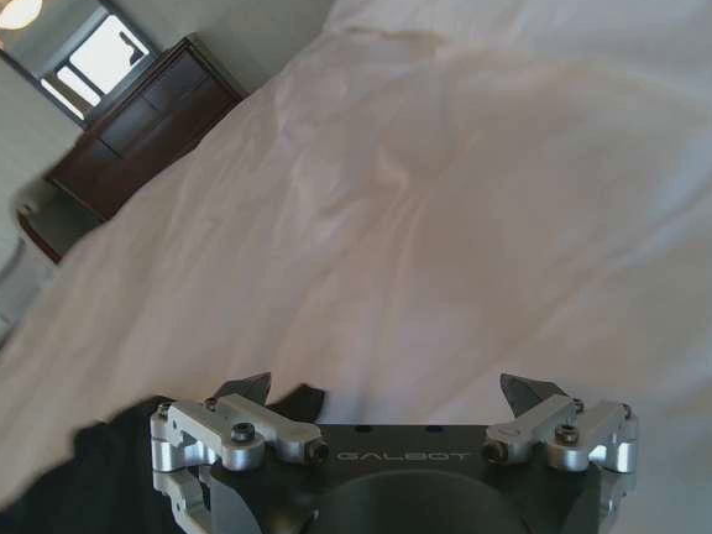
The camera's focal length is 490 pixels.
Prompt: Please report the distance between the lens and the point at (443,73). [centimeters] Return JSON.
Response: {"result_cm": 57.1}

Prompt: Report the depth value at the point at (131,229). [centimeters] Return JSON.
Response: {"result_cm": 109.1}

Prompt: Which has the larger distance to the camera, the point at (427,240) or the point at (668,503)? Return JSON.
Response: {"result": "point at (427,240)"}

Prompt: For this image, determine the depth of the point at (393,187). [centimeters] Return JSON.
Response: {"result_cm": 43.2}

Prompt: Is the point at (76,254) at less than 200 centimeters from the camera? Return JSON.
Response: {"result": true}

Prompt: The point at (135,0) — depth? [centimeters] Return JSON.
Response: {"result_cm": 292.9}

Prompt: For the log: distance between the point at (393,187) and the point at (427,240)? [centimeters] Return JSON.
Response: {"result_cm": 12.5}

